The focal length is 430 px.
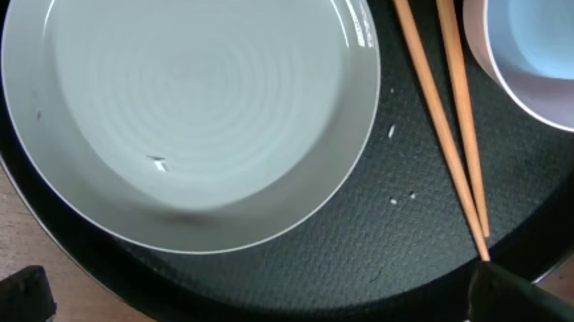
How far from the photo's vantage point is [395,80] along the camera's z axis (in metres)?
0.24

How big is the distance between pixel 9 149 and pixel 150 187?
2.96 inches

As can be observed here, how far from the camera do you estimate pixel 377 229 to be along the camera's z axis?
269mm

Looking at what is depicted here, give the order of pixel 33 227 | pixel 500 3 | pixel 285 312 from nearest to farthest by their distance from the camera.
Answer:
pixel 500 3 < pixel 33 227 < pixel 285 312

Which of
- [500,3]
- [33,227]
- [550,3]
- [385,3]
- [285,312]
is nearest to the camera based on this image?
[550,3]

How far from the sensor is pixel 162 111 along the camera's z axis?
0.763 feet

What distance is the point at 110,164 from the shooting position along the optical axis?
238mm

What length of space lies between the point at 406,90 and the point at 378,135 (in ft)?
0.10

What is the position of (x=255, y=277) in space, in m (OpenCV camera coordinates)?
(-0.020, 0.073, 0.274)

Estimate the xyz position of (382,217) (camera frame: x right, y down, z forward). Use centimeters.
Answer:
(5.7, 3.4, 26.6)

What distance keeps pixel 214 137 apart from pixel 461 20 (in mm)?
147

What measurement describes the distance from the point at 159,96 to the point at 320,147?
0.306 feet

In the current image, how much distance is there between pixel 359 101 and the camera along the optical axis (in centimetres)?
23.0

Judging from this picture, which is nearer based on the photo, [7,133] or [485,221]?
[7,133]

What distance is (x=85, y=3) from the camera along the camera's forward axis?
207 millimetres

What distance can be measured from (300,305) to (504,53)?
0.618 feet

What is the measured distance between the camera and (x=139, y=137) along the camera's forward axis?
0.774 ft

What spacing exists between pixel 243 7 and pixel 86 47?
0.08 metres

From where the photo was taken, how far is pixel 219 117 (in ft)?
0.78

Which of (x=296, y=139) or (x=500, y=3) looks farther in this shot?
(x=296, y=139)

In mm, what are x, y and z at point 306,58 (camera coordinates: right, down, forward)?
(10, -55, 228)

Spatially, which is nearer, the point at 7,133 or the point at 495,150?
the point at 7,133

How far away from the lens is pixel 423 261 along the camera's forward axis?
0.28 m
